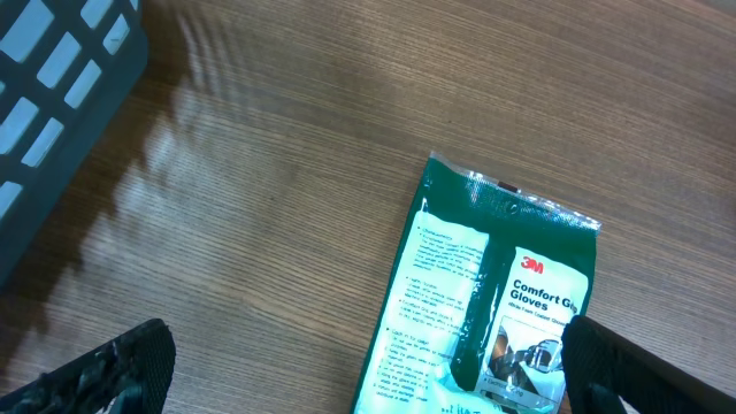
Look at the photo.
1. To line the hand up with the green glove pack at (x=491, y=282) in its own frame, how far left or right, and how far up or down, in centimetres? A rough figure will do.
8 centimetres to the right, 8 centimetres down.
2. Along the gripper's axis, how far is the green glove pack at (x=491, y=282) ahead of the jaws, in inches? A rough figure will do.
5 inches.
